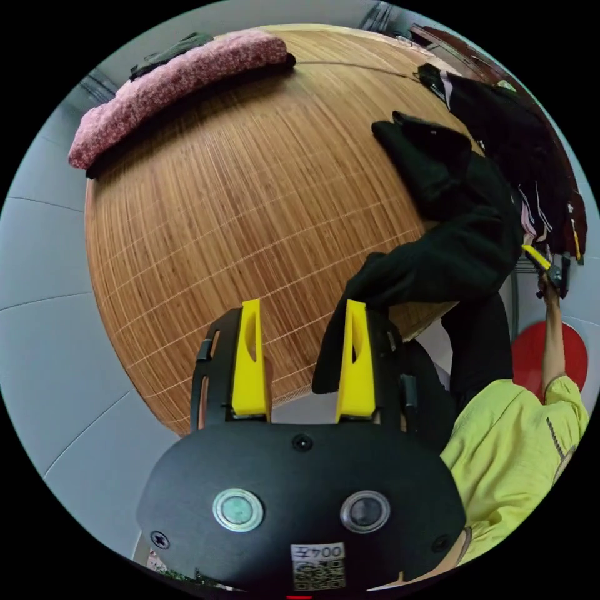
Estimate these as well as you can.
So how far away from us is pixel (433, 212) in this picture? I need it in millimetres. Approx. 244mm.
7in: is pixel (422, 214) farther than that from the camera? Yes.
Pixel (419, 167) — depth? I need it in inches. Approx. 8.5in.
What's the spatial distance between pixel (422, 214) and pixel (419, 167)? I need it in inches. Approx. 3.6in.
